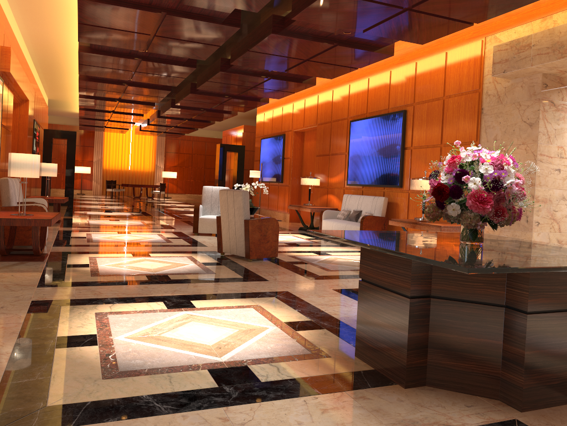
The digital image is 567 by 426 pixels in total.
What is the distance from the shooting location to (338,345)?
331 cm

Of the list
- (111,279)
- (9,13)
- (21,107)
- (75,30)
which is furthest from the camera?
(21,107)

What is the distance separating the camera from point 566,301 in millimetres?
2508

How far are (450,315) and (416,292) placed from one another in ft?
0.74

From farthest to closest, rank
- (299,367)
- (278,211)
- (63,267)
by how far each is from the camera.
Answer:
(278,211)
(63,267)
(299,367)

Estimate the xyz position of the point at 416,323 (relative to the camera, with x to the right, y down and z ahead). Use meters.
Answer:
(0.71, 0.70, 2.64)

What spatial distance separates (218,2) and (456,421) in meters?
5.38

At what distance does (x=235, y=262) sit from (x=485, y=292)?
4.32 metres

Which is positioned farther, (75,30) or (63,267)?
(75,30)

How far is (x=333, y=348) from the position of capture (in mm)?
3243

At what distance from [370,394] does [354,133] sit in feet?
28.4

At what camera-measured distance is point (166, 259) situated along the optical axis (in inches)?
256

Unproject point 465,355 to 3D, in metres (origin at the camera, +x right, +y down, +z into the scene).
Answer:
(0.97, 0.86, 2.60)

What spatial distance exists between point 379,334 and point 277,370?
625 mm

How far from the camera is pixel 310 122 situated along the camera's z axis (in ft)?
42.8

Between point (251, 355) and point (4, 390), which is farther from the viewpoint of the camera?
point (251, 355)

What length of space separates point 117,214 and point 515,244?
1213cm

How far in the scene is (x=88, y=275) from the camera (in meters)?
5.19

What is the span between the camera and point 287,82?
10.6 metres

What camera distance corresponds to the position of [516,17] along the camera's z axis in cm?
696

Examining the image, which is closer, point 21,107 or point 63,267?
point 63,267

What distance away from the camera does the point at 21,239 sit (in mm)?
6730

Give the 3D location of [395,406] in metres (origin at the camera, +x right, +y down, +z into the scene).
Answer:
(0.55, 1.05, 2.41)
